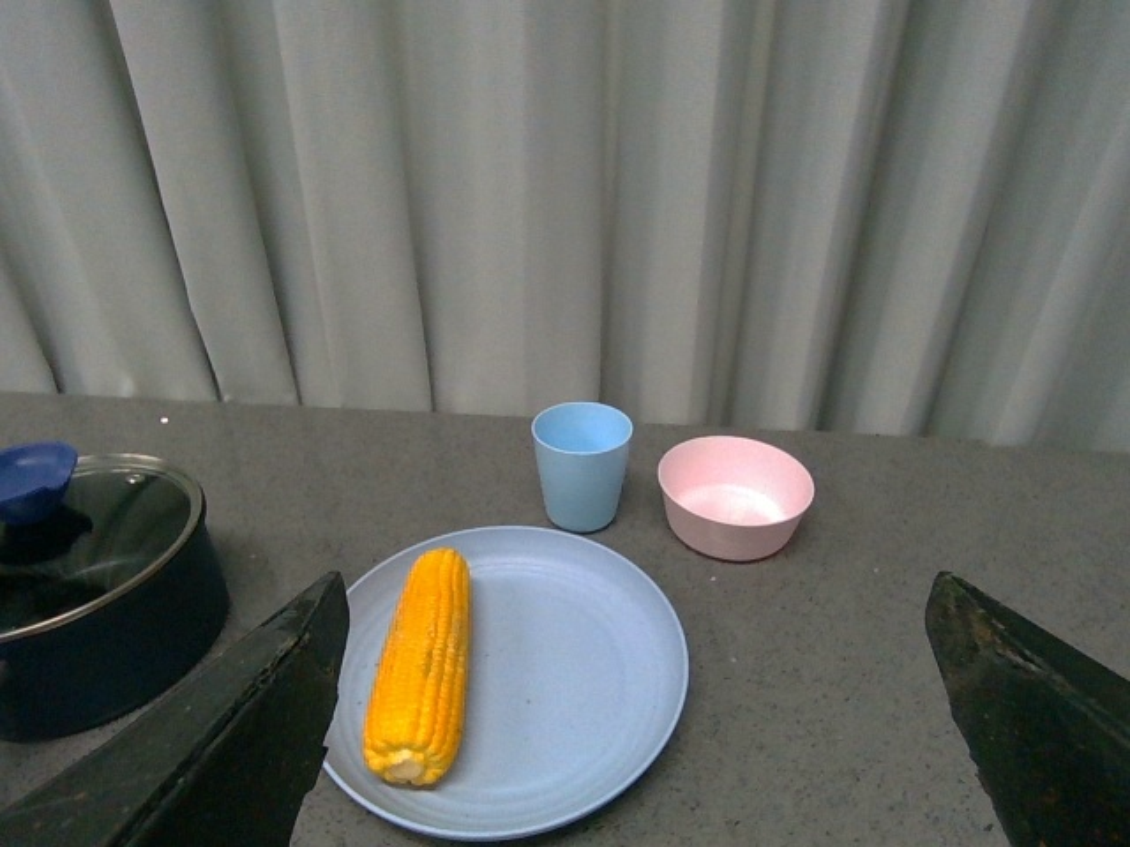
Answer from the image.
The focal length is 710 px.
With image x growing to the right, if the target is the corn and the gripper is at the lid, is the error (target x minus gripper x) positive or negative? positive
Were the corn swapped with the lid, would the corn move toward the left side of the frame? yes
